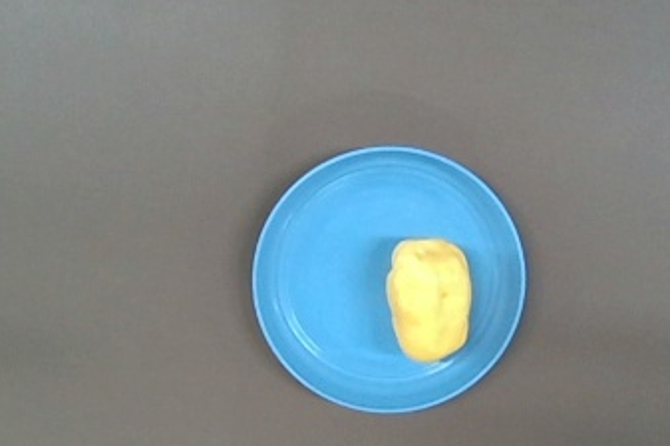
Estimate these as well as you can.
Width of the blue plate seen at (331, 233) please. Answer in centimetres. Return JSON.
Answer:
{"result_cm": 19.9}
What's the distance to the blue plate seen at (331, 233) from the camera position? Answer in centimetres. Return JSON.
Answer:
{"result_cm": 56.6}
